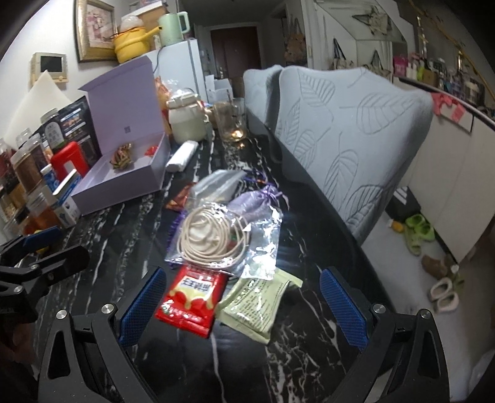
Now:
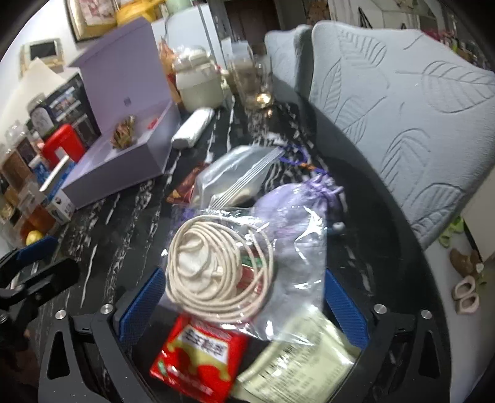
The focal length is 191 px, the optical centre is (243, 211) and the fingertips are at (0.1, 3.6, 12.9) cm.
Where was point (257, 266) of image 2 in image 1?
[239, 236]
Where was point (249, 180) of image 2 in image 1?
[224, 190]
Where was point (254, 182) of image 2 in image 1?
[227, 192]
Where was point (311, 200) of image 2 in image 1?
[261, 199]
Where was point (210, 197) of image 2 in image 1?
[200, 200]
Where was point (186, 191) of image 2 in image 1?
[181, 200]
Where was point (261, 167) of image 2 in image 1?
[232, 182]
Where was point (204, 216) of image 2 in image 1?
[207, 206]
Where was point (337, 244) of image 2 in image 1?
[284, 228]
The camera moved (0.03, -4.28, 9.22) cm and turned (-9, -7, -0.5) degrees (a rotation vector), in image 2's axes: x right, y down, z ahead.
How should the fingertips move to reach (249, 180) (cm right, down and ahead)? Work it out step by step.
Same point in image 1: (224, 190)
Lens distortion: small
Without the rotation = (224, 190) rotated by (9, 7, 0.5) degrees = (248, 159)
Disparity in y = 159 - 180 = -21 px
Pixels from centre = 159 - 211 = -52 px
Depth = (focal length × move down - pixels from centre × move ahead) / disparity = (191 × (-4.28) - (-52) × 9.22) / (-21) = (-817.48 - (-479.44)) / (-21) = -338.04 / (-21) = 16.1 cm
Right of the camera = (x - centre x) × depth / focal length = (249 - 243) × 16.1 / 191 = 0.5 cm
Down from the camera = (y - centre y) × depth / focal length = (180 - 211) × 16.1 / 191 = -2.6 cm
From the fingertips = (right, down, depth) - fingertips = (0.5, -2.6, 16.1) - (0.1, 3.6, 12.9) = (0.4, -6.2, 3.2) cm
If I closed now, would that point be between the fingertips? no
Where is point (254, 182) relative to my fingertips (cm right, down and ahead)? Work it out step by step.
Same point in image 1: (227, 192)
Lens distortion: small
Without the rotation = (227, 192) rotated by (9, 7, 0.5) degrees = (251, 161)
Disparity in y = 161 - 182 = -21 px
Pixels from centre = 161 - 211 = -50 px
Depth = (focal length × move down - pixels from centre × move ahead) / disparity = (191 × (-4.28) - (-50) × 9.22) / (-21) = (-817.48 - (-461)) / (-21) = -356.48 / (-21) = 17.0 cm
Right of the camera = (x - centre x) × depth / focal length = (254 - 243) × 17.0 / 191 = 1.0 cm
Down from the camera = (y - centre y) × depth / focal length = (182 - 211) × 17.0 / 191 = -2.6 cm
From the fingertips = (right, down, depth) - fingertips = (1.0, -2.6, 17.0) - (0.1, 3.6, 12.9) = (0.9, -6.2, 4.1) cm
If I closed now, would that point be between the fingertips? no
